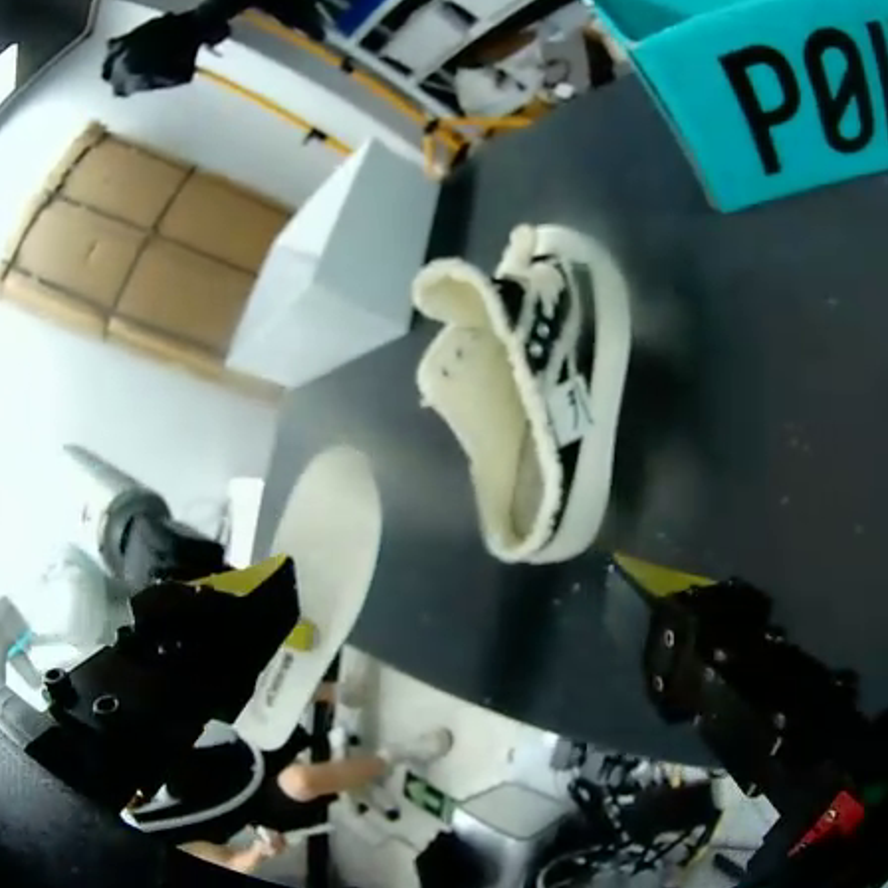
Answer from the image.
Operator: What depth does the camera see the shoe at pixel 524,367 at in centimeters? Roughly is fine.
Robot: 22 cm
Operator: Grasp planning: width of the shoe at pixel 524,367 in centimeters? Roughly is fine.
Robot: 14 cm
